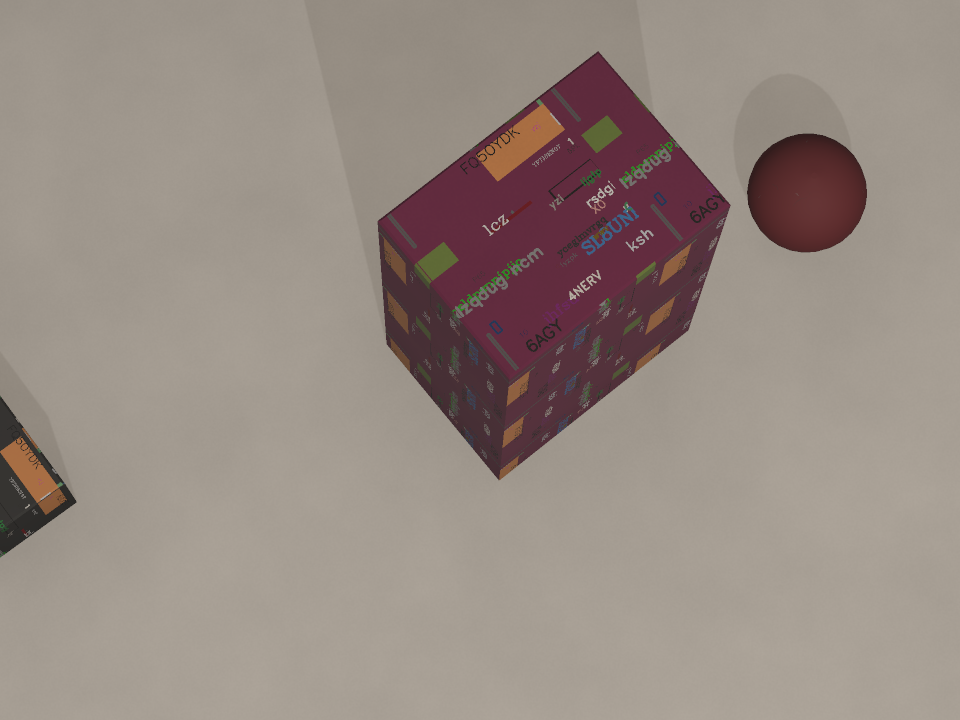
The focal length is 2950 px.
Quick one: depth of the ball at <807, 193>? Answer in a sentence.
It's 104.0 cm away.

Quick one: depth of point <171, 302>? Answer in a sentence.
It's 107.1 cm away.

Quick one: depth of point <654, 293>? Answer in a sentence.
It's 95.3 cm away.

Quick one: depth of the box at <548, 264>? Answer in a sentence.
It's 90.8 cm away.

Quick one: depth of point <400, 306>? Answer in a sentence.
It's 98.4 cm away.

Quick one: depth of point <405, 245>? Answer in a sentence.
It's 90.9 cm away.

